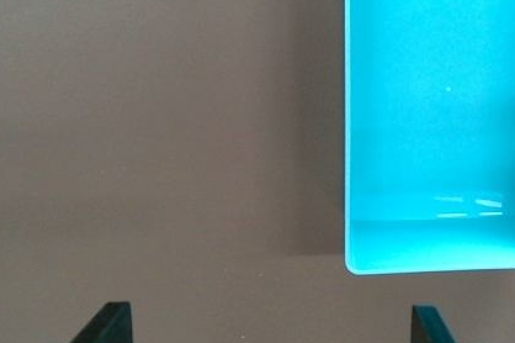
I'm trying to aim at the turquoise rectangular plastic bin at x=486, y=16 — tell me the sideways and up/down shift. [mm]

Go 201 mm right and 152 mm up.

What's the approach distance from the fingertips to the turquoise rectangular plastic bin, in mm?

Something like 351 mm.

